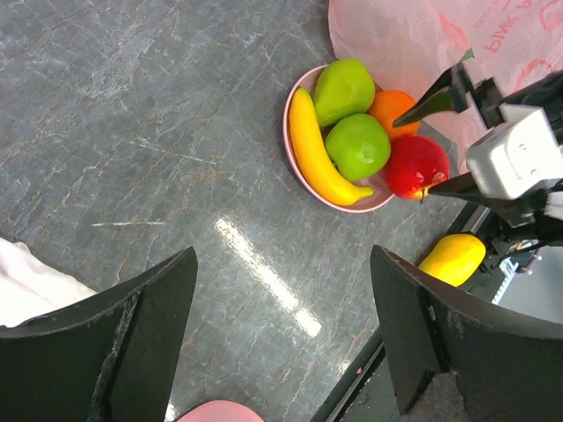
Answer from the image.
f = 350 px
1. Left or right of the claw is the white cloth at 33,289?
left
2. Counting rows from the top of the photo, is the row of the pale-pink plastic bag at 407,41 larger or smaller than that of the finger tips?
smaller
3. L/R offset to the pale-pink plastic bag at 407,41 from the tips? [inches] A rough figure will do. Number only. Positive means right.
6
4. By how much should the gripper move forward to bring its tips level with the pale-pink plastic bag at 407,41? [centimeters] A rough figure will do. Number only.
33
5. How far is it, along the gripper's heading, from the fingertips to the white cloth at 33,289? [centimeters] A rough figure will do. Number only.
5
